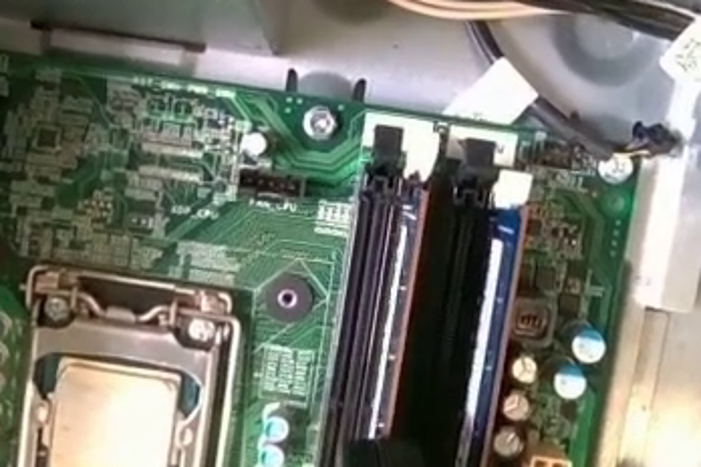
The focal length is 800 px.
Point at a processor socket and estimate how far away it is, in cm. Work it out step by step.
Position in the image: (123, 429)
Edges: (22, 400), (225, 415)
Span in pixels = sqrt((225 - 22)^2 + (415 - 400)^2) = 204 px
True span: about 5.0 cm
Distance = focal length * true span / span in pixels = 800 * 5.0 / 204 = 19.6 cm
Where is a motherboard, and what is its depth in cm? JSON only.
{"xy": [17, 317], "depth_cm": 19.6}
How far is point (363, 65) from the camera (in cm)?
20.0
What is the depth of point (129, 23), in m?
0.177
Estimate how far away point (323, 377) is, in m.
0.199
